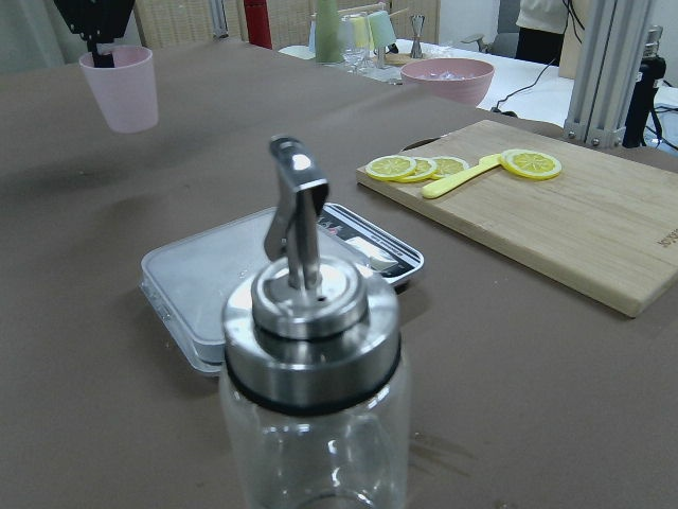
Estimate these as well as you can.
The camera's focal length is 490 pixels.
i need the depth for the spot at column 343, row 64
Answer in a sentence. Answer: I'd say 114 centimeters.
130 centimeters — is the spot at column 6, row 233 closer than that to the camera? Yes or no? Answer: Yes
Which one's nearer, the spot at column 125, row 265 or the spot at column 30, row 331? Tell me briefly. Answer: The spot at column 30, row 331.
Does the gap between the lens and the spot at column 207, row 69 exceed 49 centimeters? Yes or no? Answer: Yes
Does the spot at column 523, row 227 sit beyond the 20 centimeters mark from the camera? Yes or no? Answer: Yes
